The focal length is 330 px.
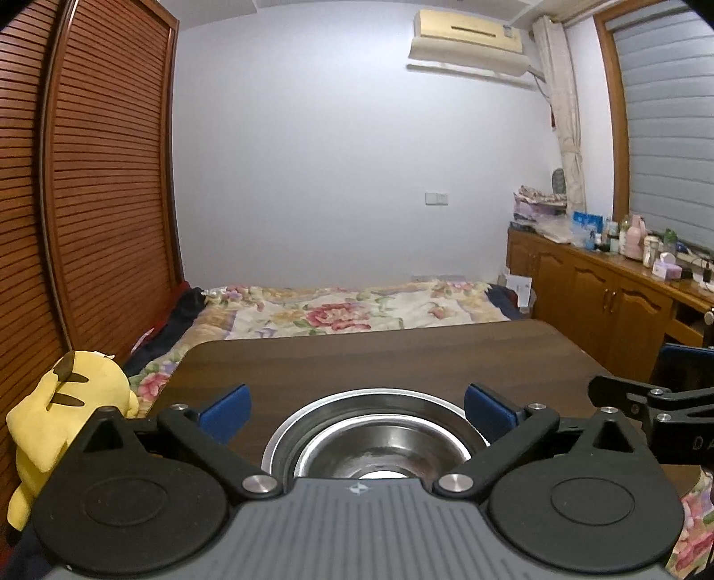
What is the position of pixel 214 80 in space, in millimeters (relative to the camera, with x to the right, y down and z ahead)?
(-1049, -1636, 1774)

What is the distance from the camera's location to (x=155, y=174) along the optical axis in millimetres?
1081

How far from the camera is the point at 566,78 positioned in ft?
5.060

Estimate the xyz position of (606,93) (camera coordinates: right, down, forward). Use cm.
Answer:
(155.1, -138.4, 133.5)

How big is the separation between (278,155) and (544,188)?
2017 millimetres

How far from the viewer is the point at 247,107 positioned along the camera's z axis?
188.1 cm

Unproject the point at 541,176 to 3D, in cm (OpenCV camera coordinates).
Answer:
(140.8, -106.1, 218.8)

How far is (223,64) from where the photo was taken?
173.6cm

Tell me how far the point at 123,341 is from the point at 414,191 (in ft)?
6.489

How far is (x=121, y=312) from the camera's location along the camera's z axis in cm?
89.6

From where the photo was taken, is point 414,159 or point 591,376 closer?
point 591,376

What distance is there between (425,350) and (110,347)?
934mm

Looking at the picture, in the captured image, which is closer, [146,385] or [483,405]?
[483,405]

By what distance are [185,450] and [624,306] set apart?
1.689 metres

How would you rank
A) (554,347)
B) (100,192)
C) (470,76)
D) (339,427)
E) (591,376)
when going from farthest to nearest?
(470,76), (100,192), (554,347), (591,376), (339,427)

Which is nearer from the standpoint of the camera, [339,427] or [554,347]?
[339,427]

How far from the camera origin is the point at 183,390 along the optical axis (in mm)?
422

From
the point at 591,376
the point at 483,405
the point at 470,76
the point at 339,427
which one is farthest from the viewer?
the point at 470,76

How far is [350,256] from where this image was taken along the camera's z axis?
232.1cm

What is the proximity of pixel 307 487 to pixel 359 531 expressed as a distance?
0.052 feet

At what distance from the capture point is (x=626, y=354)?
1.177 metres

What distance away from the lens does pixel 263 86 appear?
183.9 centimetres

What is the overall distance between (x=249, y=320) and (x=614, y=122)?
92.48 inches
